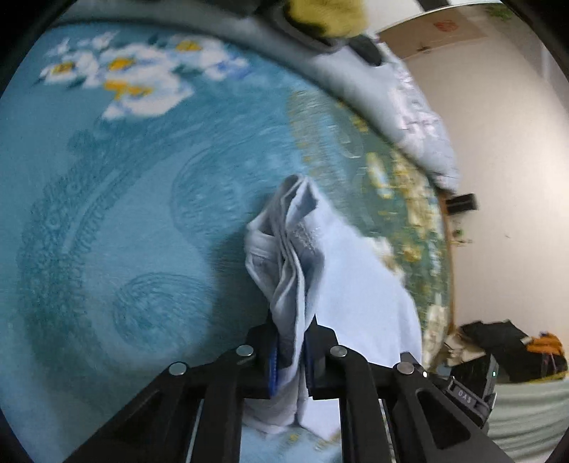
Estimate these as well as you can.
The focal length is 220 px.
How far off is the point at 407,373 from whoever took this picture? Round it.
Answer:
6cm
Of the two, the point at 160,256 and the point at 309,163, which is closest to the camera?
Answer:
the point at 160,256
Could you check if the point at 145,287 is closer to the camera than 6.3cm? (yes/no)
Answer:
no
